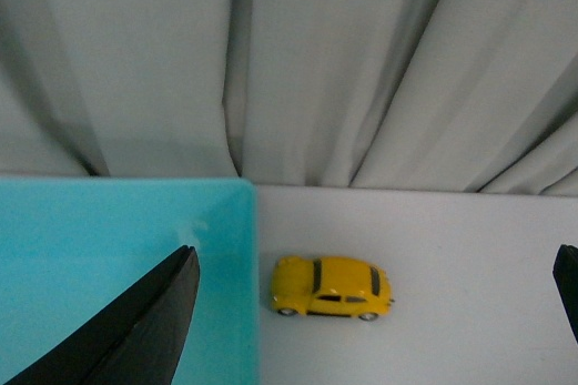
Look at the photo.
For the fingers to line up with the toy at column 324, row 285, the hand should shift 0.5 in left.
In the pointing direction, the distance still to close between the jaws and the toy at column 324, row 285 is 7.0 in.
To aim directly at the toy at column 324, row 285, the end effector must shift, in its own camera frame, down.
